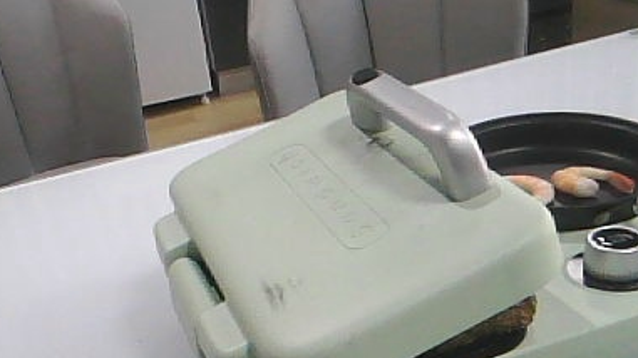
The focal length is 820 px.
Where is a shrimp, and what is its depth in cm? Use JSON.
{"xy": [578, 181], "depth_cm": 57.0}
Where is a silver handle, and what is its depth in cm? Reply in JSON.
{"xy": [377, 97], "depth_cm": 48.6}
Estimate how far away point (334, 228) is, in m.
0.46
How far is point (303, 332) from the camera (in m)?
0.40
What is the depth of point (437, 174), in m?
0.46
